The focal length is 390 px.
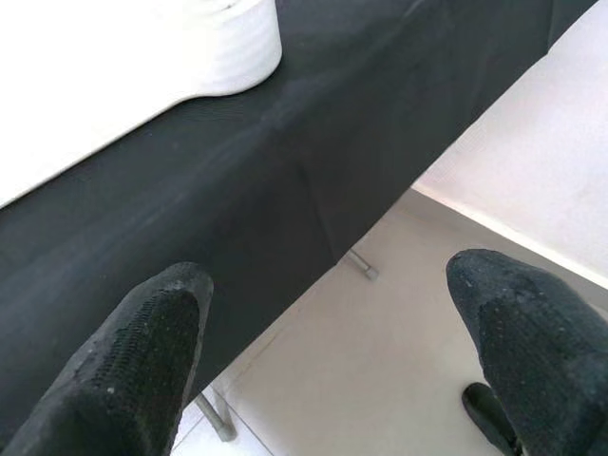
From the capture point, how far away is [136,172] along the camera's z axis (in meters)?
0.223

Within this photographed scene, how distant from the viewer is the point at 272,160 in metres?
0.240

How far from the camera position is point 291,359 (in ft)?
2.792

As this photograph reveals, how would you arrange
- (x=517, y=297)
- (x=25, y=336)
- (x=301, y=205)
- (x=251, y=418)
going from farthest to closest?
(x=251, y=418), (x=301, y=205), (x=25, y=336), (x=517, y=297)

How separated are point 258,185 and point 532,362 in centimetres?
19.2

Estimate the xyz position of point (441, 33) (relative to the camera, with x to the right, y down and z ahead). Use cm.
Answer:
(10.9, -15.5, 30.5)

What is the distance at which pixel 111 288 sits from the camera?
0.652 feet

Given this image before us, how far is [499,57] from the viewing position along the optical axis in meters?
0.376

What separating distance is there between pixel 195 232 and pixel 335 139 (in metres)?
0.118

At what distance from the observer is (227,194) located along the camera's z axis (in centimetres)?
22.7

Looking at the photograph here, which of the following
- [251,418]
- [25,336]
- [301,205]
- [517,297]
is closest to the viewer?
[517,297]

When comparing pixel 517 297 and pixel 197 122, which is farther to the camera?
pixel 197 122

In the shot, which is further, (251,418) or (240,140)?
(251,418)

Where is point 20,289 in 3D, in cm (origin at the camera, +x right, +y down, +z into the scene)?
(-14.2, 3.1, 19.2)

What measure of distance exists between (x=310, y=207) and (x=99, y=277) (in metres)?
0.145

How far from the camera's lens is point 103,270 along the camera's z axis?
19.7cm

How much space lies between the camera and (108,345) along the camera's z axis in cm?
6.4

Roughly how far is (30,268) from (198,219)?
3.42 inches

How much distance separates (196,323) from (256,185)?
159 millimetres

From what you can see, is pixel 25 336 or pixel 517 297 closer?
pixel 517 297

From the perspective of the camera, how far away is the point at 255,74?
0.796 ft

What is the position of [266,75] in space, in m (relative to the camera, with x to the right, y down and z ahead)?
(-0.025, -0.099, 0.251)

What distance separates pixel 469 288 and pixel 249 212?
0.175 meters
